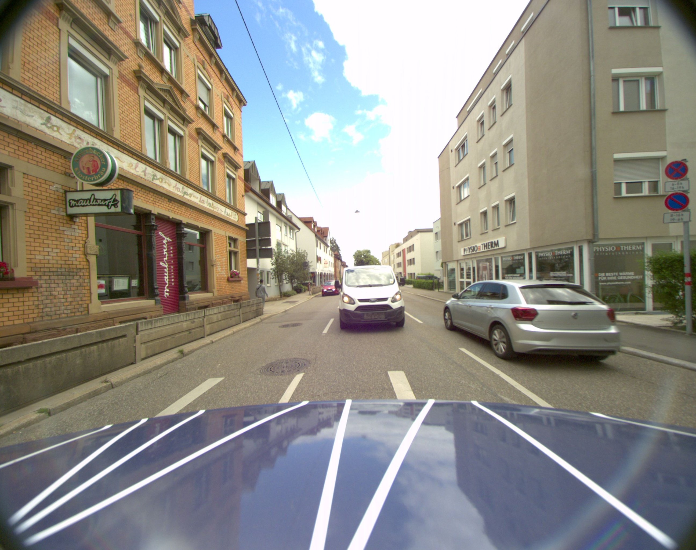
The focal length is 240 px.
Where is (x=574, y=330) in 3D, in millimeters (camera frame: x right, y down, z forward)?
(2782, 650, 3017)

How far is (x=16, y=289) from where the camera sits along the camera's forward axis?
170 inches

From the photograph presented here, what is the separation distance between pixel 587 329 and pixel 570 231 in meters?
7.70

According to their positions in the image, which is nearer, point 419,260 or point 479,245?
point 479,245

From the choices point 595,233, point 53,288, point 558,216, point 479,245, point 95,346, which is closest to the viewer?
point 95,346

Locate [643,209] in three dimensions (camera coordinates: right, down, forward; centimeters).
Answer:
(949, -218, 789)

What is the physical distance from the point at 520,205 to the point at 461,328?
27.7 feet

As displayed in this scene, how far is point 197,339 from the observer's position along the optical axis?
657cm

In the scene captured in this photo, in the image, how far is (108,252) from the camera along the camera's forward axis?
7.28 metres

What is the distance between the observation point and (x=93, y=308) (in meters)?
5.56

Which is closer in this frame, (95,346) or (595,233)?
(95,346)

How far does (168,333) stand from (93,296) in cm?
197

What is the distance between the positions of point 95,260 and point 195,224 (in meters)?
3.93

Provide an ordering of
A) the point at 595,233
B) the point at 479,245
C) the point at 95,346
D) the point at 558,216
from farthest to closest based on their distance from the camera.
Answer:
the point at 479,245 → the point at 558,216 → the point at 595,233 → the point at 95,346

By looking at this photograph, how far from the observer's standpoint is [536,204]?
1020 cm

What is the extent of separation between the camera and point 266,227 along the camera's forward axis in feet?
45.6

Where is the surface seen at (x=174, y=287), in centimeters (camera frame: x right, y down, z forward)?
(-600, 33, 839)

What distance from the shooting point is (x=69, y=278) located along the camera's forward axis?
5.15 meters

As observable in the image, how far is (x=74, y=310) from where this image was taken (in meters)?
5.21

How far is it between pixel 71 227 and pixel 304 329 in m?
6.18

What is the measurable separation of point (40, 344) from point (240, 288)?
26.6 ft

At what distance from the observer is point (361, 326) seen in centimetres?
730

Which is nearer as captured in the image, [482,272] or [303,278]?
[482,272]
